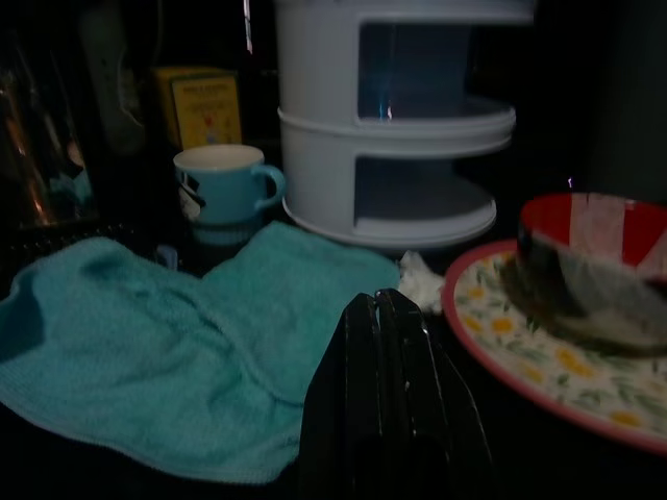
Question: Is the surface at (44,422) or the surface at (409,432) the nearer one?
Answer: Of the surface at (44,422) and the surface at (409,432), the one in front from the camera's view is the surface at (409,432).

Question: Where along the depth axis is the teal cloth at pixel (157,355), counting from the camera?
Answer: The distance between the lens and the teal cloth at pixel (157,355) is 8.9 in.

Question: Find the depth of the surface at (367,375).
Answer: Relative to the camera, the surface at (367,375) sits at a depth of 2.9 in.

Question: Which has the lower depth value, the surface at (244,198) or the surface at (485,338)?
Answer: Between the surface at (244,198) and the surface at (485,338), the lens is nearest to the surface at (485,338).

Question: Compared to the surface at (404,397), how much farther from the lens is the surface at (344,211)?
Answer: The distance from the camera to the surface at (344,211) exceeds that to the surface at (404,397) by 12.2 in.

